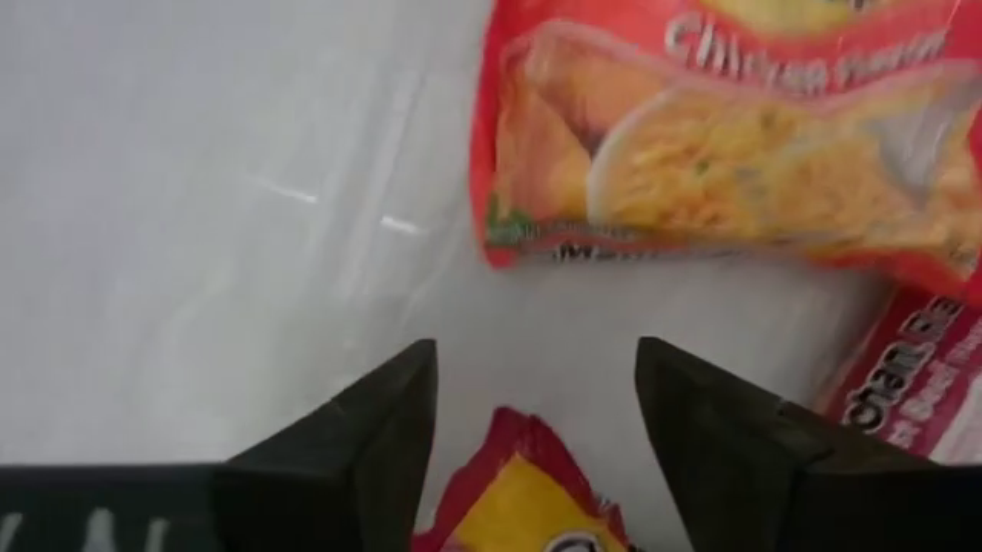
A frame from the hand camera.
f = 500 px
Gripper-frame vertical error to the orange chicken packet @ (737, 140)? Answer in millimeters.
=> Up: 47 mm
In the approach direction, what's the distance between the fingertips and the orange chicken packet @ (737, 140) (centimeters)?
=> 2.3 cm
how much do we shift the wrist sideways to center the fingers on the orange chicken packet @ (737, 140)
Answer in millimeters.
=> Right: 46 mm
